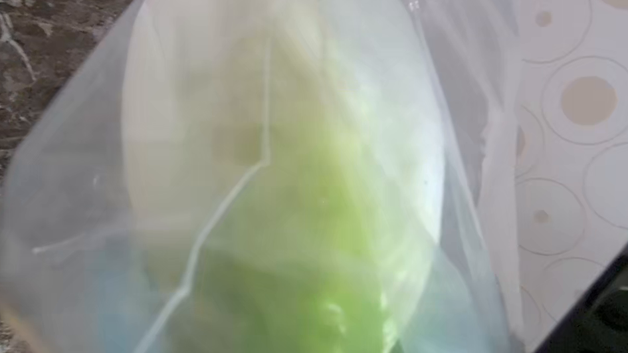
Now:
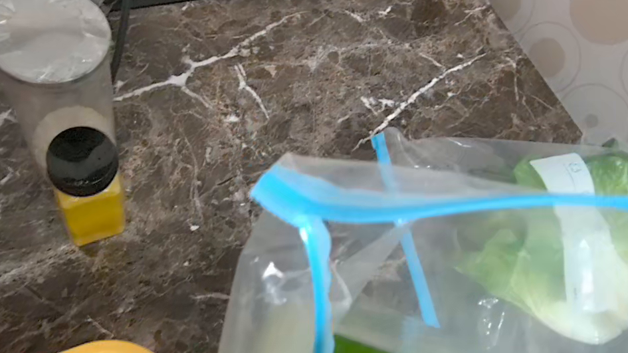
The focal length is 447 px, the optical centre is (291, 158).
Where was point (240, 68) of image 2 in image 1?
[5, 18]
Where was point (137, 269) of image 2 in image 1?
out of view
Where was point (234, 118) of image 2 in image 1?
out of view
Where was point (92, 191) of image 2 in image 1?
out of view
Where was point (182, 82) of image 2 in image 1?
out of view
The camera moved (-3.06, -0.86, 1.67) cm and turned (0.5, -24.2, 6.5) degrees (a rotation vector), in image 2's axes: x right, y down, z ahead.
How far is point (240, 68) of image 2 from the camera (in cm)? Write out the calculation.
Match in image 1: (5, 18)
Lens distortion: small, but non-square pixels can throw off triangulation
Estimated depth ≈ 49.2 cm
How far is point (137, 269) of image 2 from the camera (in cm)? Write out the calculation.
Match in image 1: out of view, so can't triangulate
Estimated depth ≈ 37.1 cm
